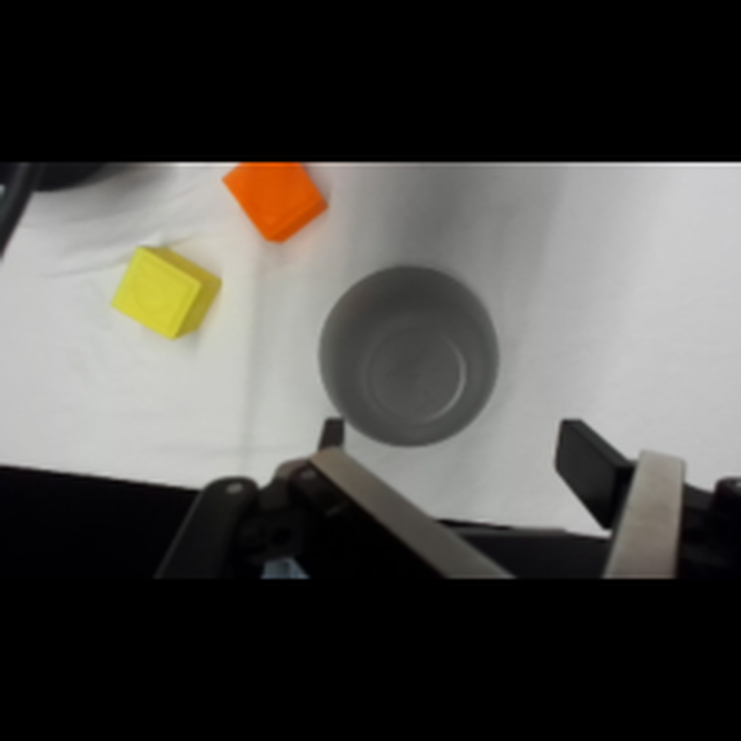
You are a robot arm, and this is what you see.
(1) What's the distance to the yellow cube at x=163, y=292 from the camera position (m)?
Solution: It's about 0.321 m away.
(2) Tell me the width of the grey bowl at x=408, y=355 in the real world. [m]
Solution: Probably around 0.159 m.
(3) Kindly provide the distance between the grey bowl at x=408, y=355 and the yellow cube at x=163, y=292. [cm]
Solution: The distance is about 20.5 cm.
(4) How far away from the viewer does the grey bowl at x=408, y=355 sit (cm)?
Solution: It's about 33.7 cm away.
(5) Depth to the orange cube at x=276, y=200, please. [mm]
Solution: It's 304 mm away.
